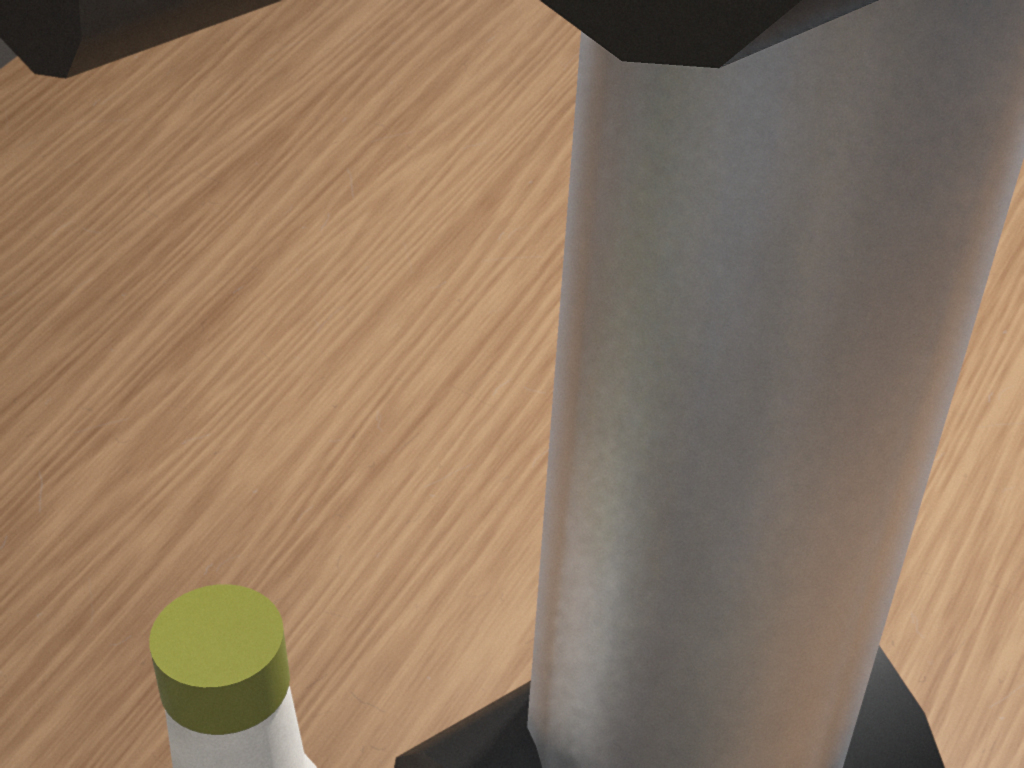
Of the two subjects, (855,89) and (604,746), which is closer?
(855,89)

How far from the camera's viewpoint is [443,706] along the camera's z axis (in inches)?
27.70

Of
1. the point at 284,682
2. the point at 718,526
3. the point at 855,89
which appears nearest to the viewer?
the point at 855,89

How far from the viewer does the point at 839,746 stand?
0.455 metres

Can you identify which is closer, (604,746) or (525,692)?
(604,746)

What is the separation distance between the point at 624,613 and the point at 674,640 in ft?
0.039

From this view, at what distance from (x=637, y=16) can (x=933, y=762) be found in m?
0.288

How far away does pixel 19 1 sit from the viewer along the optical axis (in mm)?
452

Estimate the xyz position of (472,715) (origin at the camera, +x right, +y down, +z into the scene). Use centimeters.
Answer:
(-1.1, 9.0, 51.9)

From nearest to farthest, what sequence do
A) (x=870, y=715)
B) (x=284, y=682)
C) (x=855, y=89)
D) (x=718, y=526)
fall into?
(x=855, y=89) < (x=718, y=526) < (x=284, y=682) < (x=870, y=715)

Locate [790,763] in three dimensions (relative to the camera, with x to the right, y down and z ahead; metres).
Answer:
(0.064, 0.087, 0.438)

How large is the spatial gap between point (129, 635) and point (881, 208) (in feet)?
1.584

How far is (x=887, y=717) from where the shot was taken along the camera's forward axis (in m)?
0.498

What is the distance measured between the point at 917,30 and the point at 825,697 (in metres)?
0.184

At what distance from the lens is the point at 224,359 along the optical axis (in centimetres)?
84.6

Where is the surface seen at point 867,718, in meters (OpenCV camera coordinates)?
(0.092, 0.087, 0.496)

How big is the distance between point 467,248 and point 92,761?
0.321 metres

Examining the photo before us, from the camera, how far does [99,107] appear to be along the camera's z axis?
99.2 centimetres

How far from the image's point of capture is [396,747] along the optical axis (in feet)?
2.264

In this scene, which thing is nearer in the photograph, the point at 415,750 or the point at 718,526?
the point at 718,526

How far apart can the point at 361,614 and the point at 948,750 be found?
0.224 metres

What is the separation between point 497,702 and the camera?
520mm

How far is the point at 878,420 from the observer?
1.162ft
